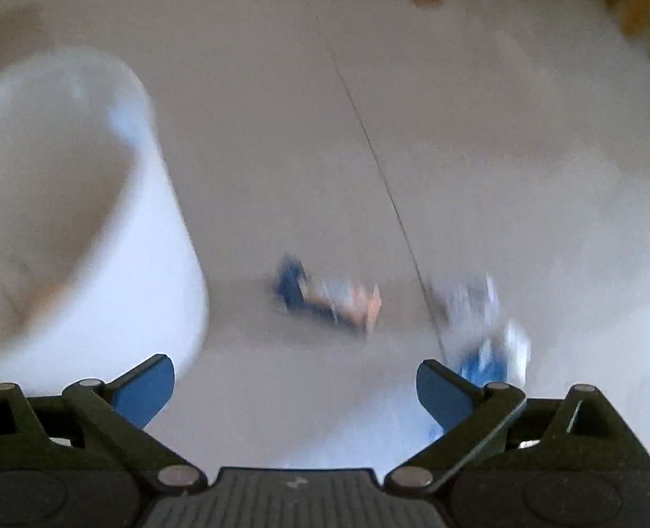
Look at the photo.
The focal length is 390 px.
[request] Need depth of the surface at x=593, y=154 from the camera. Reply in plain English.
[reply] It's about 57.8 cm away.
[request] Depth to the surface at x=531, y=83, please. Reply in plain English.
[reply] Maybe 64.5 cm.
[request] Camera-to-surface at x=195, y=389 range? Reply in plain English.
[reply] Maybe 37.8 cm.
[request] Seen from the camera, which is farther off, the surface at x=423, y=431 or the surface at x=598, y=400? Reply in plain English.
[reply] the surface at x=423, y=431
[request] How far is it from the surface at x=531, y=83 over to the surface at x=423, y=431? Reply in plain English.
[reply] The distance is about 67.5 cm.
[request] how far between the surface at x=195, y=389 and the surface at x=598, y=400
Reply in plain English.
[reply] Somewhere around 37.8 cm.
